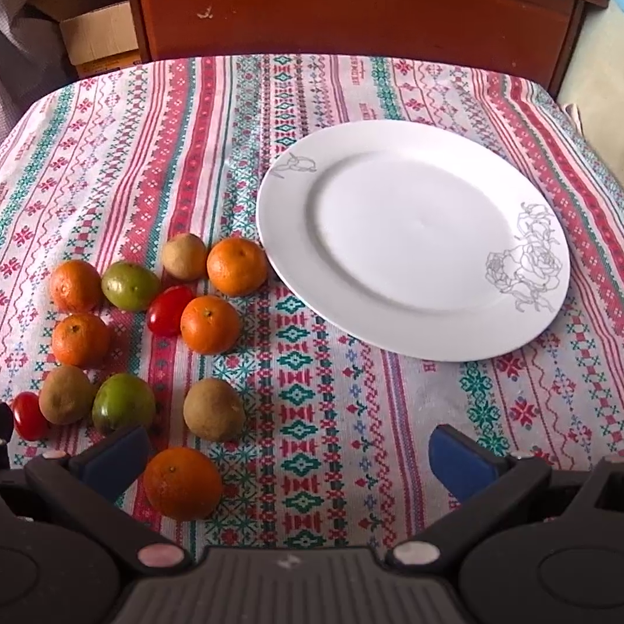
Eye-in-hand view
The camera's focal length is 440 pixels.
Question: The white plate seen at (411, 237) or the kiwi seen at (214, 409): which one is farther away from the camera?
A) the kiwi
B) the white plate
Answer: B

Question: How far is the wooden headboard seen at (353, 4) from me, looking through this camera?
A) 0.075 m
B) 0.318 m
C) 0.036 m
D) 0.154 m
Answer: B

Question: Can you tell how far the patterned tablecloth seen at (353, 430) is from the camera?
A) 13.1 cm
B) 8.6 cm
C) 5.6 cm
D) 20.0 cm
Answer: D

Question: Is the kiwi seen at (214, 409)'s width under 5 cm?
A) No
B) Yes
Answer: B

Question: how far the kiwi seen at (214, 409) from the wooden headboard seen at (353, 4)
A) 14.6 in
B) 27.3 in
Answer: A

